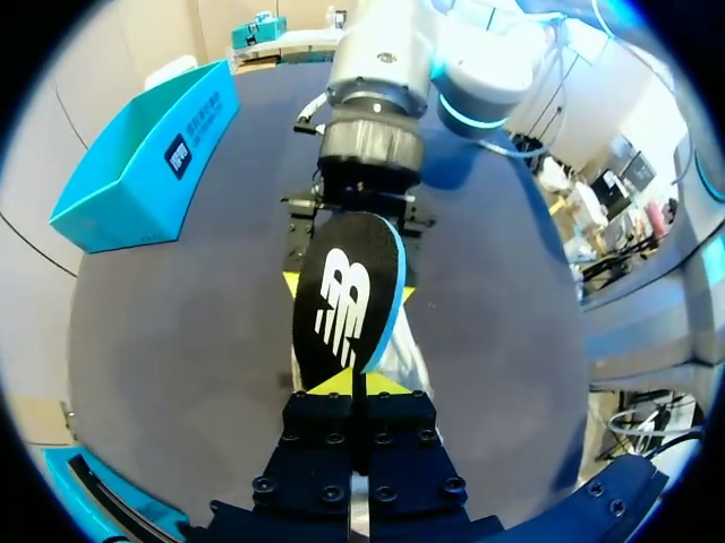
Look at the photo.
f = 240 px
Q: Which of point [390, 292] and point [341, 287] is the camera farther from?
A: point [341, 287]
Q: Estimate how far from the lens the thin foam insole at [346, 306] is. Give it in centimeters.
A: 12.1
Q: Need the farther of point [219, 310] and point [361, 215] from the camera.
A: point [219, 310]
Q: Is point [195, 113] farther from the camera than point [412, 135], or is it the other way around?
A: point [195, 113]
